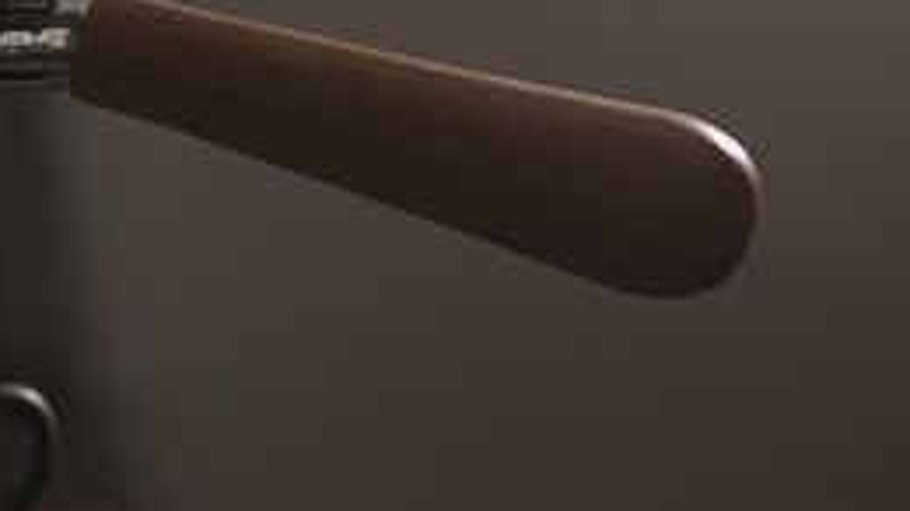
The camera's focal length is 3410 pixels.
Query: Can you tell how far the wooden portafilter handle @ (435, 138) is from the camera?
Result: 599 mm
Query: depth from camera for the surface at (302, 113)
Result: 611 mm
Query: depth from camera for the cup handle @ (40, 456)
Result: 702 mm
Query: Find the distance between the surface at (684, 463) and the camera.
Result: 846 mm
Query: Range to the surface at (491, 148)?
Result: 594 mm
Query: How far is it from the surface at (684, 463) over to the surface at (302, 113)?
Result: 267 mm
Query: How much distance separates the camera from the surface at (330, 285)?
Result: 842 mm
